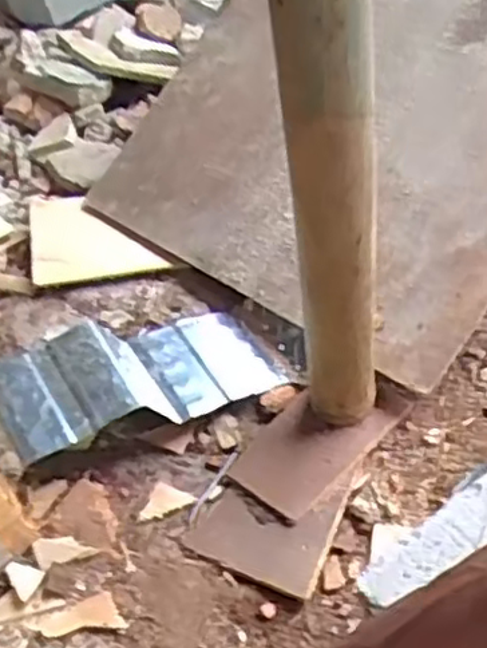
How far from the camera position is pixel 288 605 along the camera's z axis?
0.76 metres

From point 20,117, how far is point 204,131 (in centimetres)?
31.1

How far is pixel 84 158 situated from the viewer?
1147 mm

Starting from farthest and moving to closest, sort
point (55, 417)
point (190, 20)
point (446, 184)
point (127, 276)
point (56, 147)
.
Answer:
1. point (190, 20)
2. point (56, 147)
3. point (127, 276)
4. point (446, 184)
5. point (55, 417)

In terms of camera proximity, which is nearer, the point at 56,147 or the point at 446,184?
the point at 446,184

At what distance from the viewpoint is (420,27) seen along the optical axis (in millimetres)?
1046

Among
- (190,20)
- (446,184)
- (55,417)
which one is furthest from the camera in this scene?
(190,20)

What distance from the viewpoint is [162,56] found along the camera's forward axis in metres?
1.30

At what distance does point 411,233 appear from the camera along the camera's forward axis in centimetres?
92.5

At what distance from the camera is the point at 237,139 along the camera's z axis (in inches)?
40.06

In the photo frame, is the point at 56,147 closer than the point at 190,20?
Yes

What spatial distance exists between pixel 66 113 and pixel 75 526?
63.0 centimetres

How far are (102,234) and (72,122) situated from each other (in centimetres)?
23.3

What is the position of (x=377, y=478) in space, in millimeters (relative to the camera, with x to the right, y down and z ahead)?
(134, 154, 829)

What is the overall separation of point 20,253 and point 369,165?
1.858 feet

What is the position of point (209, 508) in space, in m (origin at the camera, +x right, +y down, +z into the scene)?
(-0.033, 0.180, 0.823)

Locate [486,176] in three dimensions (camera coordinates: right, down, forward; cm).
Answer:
(26.1, -15.9, 90.6)

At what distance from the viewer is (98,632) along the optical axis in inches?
28.95

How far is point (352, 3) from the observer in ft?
1.73

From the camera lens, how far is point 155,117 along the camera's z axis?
3.546 feet

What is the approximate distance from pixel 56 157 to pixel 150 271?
0.26m

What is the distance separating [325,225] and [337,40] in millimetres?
175

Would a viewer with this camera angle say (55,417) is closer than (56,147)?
Yes
